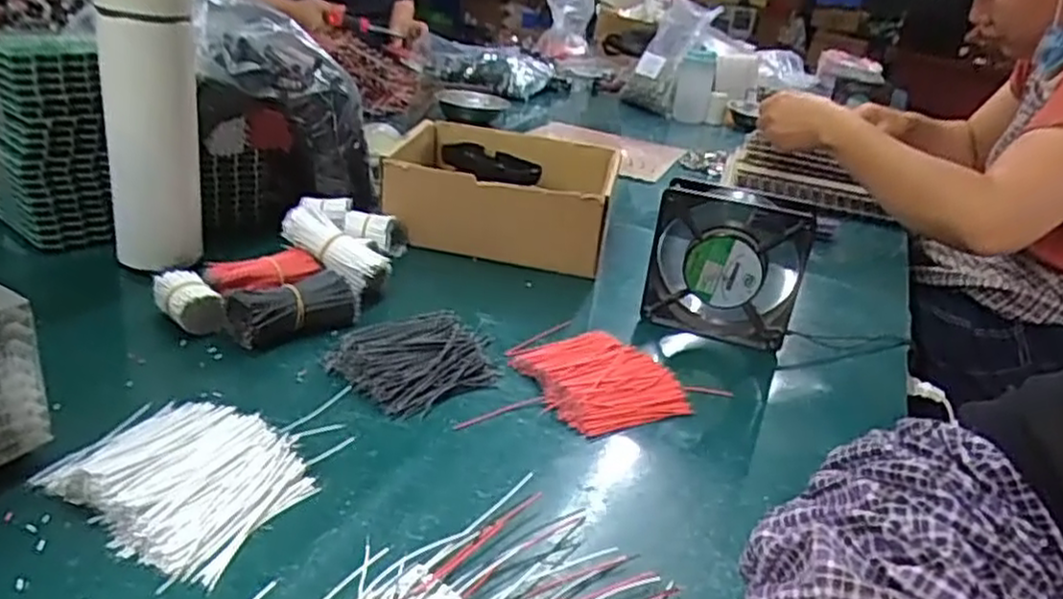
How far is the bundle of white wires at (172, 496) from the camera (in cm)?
38.3
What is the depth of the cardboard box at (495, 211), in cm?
75.6
